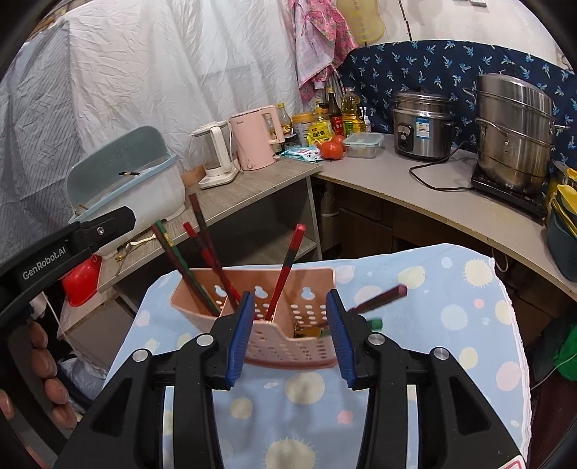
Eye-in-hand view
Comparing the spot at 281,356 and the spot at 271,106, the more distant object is the spot at 271,106.
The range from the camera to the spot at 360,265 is 387 mm.
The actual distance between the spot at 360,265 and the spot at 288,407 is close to 265 mm.
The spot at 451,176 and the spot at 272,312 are 727 mm apart.
